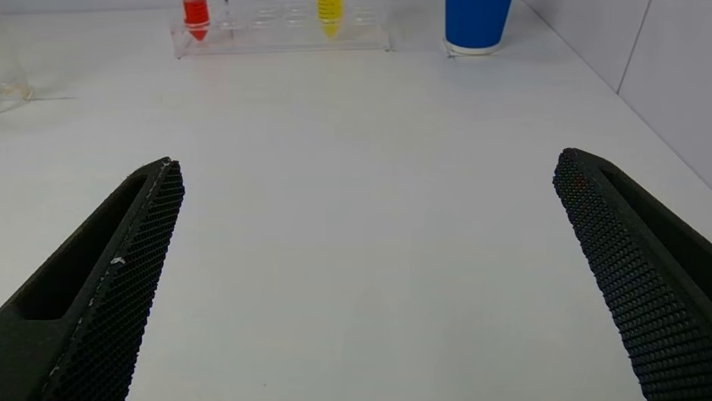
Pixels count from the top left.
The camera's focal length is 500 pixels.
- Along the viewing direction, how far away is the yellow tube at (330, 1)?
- Roughly 52.6 cm.
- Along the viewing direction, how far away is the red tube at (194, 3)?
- Roughly 51.6 cm.
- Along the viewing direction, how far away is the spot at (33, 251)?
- Roughly 30.3 cm.
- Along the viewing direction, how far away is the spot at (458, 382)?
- Roughly 23.7 cm.
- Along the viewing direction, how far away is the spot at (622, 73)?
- Roughly 45.0 cm.
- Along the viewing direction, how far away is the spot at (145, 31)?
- Roughly 60.1 cm.
